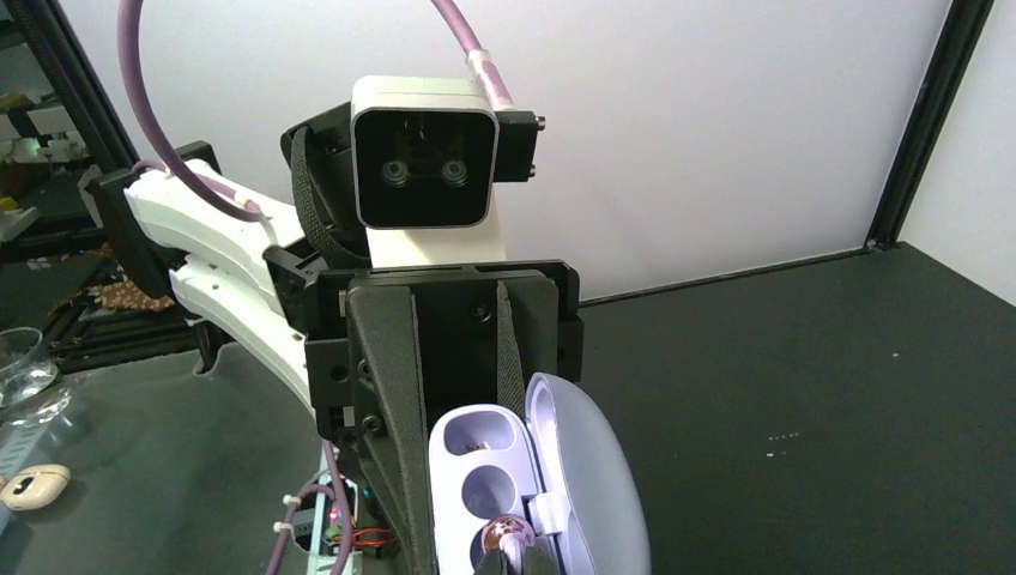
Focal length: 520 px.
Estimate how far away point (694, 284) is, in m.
0.739
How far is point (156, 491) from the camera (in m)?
0.522
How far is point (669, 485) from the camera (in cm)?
48.2
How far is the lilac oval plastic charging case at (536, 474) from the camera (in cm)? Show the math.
Physical span ~ 5.2 cm
Endpoints: (430, 474), (630, 474)
Span in pixels = 630 - 430 = 200 px
Distance = focal length * physical span / span in pixels = 520 * 5.2 / 200 = 13.5 cm
